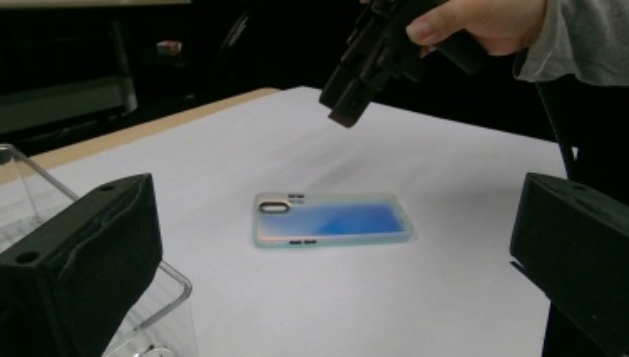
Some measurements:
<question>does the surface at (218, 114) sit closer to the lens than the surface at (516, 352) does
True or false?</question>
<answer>false</answer>
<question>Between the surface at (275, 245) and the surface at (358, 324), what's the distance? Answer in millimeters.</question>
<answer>103</answer>
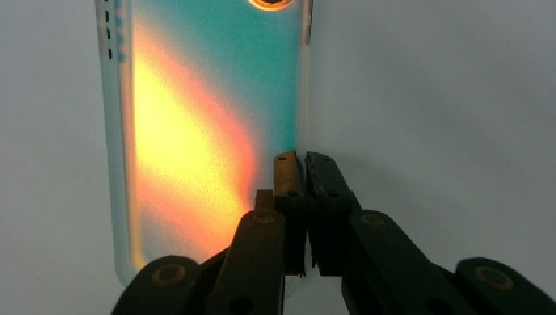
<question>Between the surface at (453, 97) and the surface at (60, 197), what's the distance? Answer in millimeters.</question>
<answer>157</answer>
